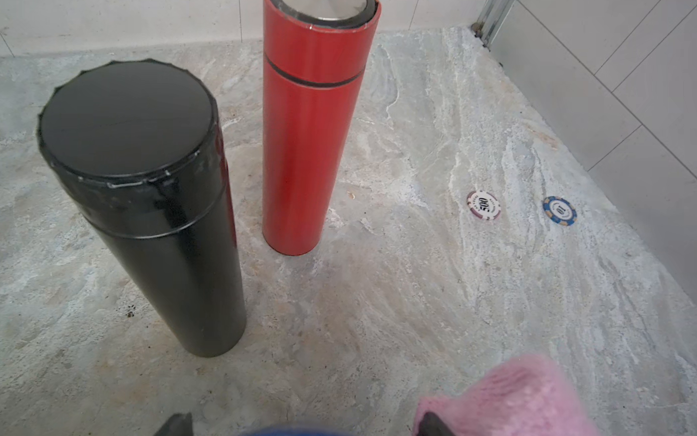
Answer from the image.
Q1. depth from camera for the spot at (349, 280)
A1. 34.1 cm

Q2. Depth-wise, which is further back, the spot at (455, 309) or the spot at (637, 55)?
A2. The spot at (637, 55)

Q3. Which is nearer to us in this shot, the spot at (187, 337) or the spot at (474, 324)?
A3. The spot at (187, 337)

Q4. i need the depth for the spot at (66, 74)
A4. 40.9 cm

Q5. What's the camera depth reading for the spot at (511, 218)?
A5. 43.3 cm

